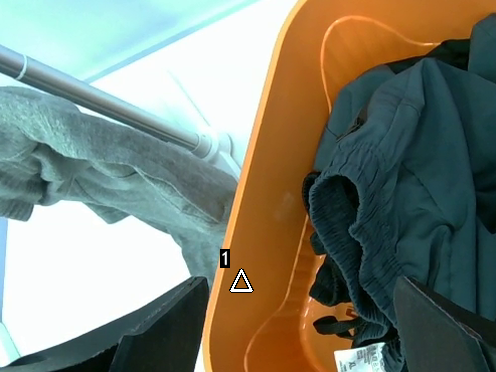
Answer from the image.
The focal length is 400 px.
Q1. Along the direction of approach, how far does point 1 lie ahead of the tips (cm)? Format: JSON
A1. {"result_cm": 10.8}

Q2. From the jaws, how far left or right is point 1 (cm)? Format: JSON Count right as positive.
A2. {"right_cm": -5.1}

